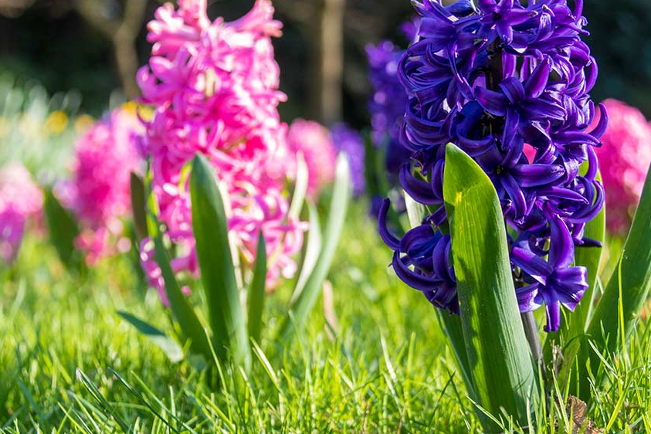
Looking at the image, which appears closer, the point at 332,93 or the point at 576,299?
the point at 576,299

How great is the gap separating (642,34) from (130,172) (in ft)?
47.4

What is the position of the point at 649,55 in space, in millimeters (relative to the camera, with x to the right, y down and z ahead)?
(5799, -2897, 14663)

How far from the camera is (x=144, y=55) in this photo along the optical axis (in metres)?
17.1

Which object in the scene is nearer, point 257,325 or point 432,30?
point 432,30

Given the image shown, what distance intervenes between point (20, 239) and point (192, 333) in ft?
6.97

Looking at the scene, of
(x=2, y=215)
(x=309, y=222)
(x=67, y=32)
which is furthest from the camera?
(x=67, y=32)

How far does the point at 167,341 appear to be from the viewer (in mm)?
1823

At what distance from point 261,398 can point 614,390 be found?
69 cm

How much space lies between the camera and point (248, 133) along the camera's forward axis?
1.97 meters

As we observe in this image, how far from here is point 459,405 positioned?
1589mm

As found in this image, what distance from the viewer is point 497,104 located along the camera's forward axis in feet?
3.88

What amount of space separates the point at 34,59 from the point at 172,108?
16.8 meters

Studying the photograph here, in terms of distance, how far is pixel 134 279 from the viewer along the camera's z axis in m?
3.44

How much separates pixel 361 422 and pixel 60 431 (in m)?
0.59

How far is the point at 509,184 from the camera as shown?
1196mm

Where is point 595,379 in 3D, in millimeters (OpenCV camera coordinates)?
(448, 270, 1356)

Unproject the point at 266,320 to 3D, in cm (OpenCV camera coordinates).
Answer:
(-17, 30, 238)

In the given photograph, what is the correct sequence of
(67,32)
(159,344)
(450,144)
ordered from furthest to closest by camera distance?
(67,32) → (159,344) → (450,144)

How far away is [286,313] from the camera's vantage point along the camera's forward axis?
2.04m

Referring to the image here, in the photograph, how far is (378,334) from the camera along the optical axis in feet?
6.91

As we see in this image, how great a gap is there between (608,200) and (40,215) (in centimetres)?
269

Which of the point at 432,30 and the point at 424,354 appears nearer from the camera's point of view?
the point at 432,30
